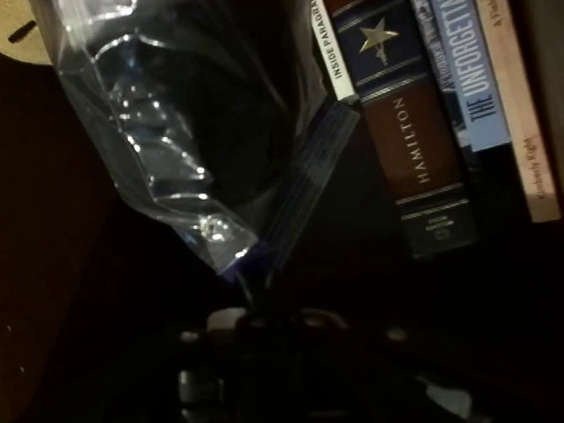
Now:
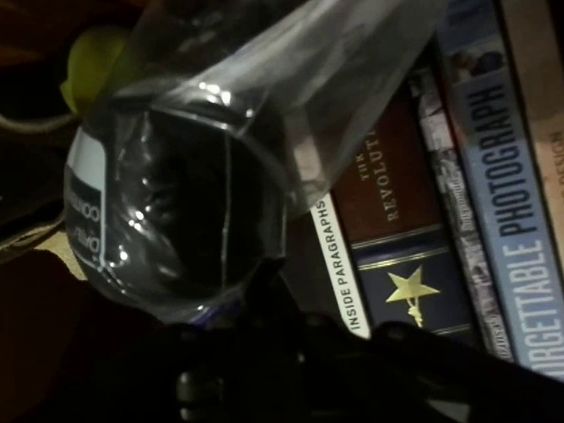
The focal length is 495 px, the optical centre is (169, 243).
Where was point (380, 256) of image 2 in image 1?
[353, 16]
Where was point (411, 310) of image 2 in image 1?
[378, 54]
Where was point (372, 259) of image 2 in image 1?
[348, 20]
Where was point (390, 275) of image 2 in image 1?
[361, 29]
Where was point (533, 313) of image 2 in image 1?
[455, 20]
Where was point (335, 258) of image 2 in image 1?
[321, 25]
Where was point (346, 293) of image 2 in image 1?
[330, 51]
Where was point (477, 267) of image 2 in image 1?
[422, 7]
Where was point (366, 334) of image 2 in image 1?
[346, 80]
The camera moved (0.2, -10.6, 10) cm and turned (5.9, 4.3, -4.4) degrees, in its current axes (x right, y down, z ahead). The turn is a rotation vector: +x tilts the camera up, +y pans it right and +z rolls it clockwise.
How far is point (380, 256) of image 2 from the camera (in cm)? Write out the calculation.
Same point in image 1: (353, 16)
Lens distortion: small
With the camera's turn undone = (353, 16) rotated by (-5.9, -4.3, 4.4) degrees = (319, 92)
Shift in y = 92 - 256 = -164 px
Pixels from centre = 92 - 243 = -151 px
Depth = (focal length * move down - pixels from centre * move ahead) / shift = (495 * (-10.6) - (-151) * 10) / (-164) = (-5247 - (-1510)) / (-164) = -3737 / (-164) = 22.8 cm
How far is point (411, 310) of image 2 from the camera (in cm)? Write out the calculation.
Same point in image 1: (378, 54)
Lens distortion: small
With the camera's turn undone = (378, 54) rotated by (-5.9, -4.3, 4.4) degrees = (341, 129)
Shift in y = 129 - 310 = -181 px
Pixels from centre = 129 - 243 = -114 px
Depth = (focal length * move down - pixels from centre * move ahead) / shift = (495 * (-10.6) - (-114) * 10) / (-181) = (-5247 - (-1140)) / (-181) = -4107 / (-181) = 22.7 cm
